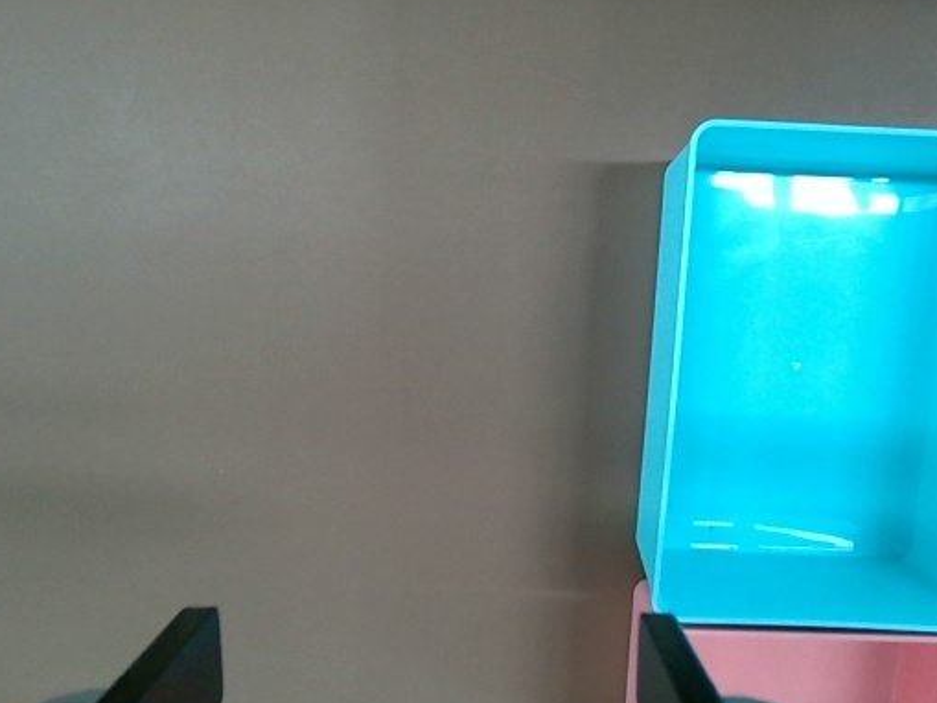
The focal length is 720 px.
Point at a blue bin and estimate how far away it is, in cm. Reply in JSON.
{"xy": [860, 291], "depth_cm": 53.5}
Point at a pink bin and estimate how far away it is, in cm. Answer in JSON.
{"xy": [860, 689], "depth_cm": 57.8}
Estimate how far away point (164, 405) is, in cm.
54.9
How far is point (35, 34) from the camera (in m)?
0.512
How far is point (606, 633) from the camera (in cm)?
57.3
